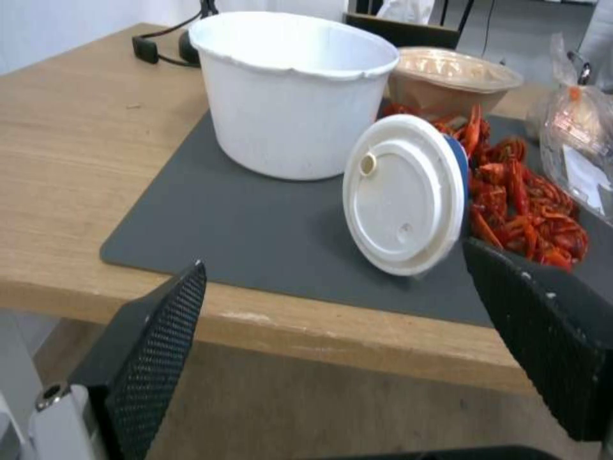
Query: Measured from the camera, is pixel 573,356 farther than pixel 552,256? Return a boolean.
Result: false
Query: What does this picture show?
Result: A gripper faces a wooden table where a lidded cup lies on its side on a grey mat, near a white tub, a covered bowl and a pile of red crayfish.
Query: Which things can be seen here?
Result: A white tub, a lidded cup, red crayfish, a covered bowl, a clear plastic bag, a grey mat, a wooden table and two black gripper fingers.
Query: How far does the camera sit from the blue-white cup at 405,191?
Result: Around 20.8 cm.
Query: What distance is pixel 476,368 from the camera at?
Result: Roughly 19.8 cm.
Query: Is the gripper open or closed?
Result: It is open.
